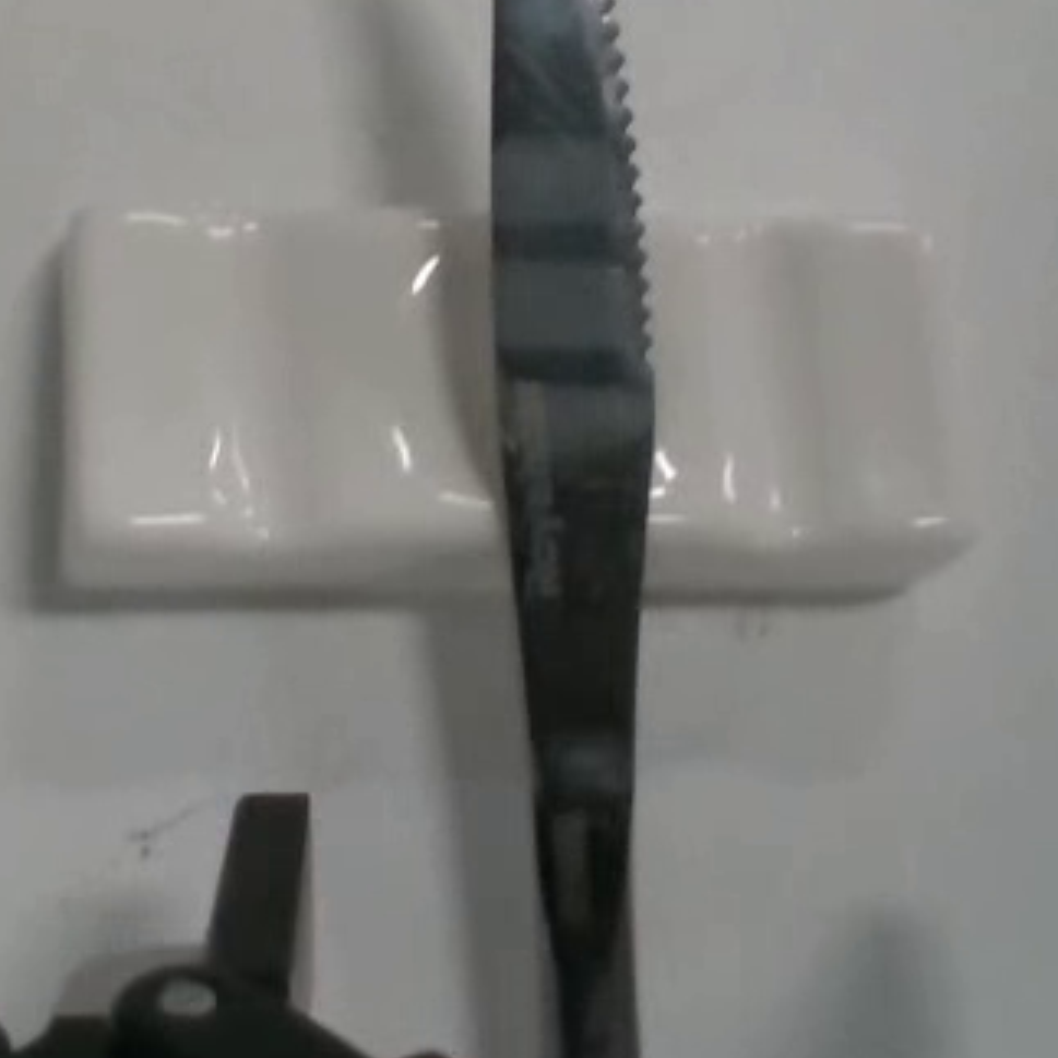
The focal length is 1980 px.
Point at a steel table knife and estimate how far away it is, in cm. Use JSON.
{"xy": [565, 211], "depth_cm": 21.5}
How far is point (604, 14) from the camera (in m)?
0.215
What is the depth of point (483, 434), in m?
0.219
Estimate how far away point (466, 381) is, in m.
0.220
